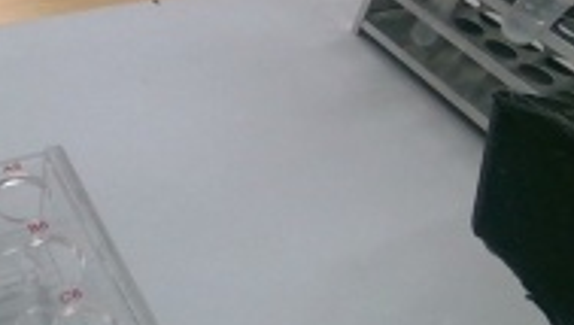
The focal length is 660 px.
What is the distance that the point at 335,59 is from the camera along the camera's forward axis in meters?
0.417

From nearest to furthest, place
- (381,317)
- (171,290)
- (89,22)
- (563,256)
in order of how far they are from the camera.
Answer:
(563,256)
(171,290)
(381,317)
(89,22)

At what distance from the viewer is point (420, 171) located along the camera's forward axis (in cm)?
36.2

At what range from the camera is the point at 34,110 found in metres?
0.307

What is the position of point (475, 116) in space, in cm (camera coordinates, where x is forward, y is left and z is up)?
(39.4, -10.1, 2.6)

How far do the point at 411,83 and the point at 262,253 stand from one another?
0.177 meters

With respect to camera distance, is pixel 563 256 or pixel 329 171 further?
pixel 329 171

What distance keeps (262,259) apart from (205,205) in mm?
36

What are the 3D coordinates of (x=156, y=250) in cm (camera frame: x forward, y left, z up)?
(27.3, 5.5, -3.7)

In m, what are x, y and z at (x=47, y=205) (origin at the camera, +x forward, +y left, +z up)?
(0.183, 0.069, -0.013)

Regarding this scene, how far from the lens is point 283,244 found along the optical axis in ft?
0.977

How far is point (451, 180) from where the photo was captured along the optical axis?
36.3 cm

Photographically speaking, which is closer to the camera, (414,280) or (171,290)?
(171,290)

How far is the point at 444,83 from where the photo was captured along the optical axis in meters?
0.404

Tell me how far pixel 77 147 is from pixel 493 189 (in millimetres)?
235

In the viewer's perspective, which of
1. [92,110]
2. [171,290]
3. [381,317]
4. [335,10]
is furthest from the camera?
[335,10]

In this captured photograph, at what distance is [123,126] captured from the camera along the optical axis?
31.9 centimetres

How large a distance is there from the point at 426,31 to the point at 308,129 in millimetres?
109

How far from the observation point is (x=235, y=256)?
0.284 meters

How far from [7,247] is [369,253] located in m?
0.178

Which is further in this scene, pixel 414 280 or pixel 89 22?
pixel 89 22

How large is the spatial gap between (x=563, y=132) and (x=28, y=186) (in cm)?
14.6

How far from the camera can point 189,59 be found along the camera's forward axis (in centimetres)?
37.4
